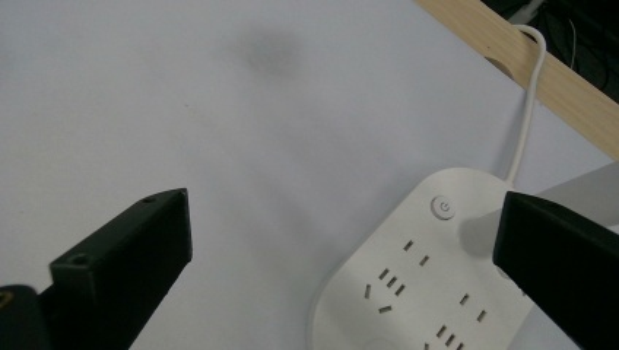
[request] Need the closer of the power button @ (443, 207) and the spot at pixel (329, 146) to the camera.
A: the spot at pixel (329, 146)
B: the power button @ (443, 207)
[reply] B
[request] Quick one: depth of the spot at pixel (203, 209)?
A: 11 centimetres
B: 22 centimetres
[reply] B
[request] Report the depth value at the spot at pixel (492, 180).
A: 58 centimetres
B: 23 centimetres
C: 37 centimetres
[reply] B
[request] Under 40 centimetres from the camera, the spot at pixel (304, 229)?
A: Yes
B: No
[reply] A
[request] How far back from the spot at pixel (513, 288) is the spot at pixel (100, 61) along the optical axis?
A: 11 centimetres
B: 6 centimetres
[reply] B
